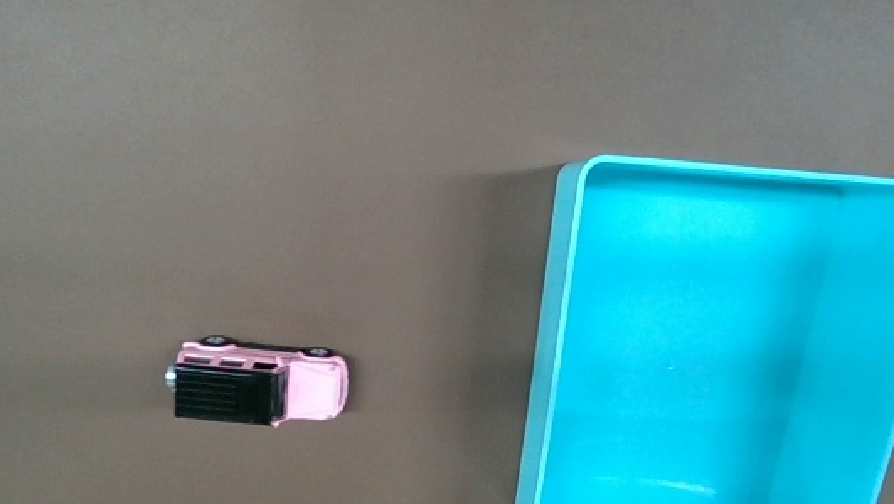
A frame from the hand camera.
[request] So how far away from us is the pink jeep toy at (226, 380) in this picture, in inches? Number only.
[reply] 18.0
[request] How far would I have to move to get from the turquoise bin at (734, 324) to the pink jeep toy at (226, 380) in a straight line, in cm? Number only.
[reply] 39.3
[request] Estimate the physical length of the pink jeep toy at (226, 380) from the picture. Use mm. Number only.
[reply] 129
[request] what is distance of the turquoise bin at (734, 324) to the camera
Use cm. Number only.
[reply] 51.9
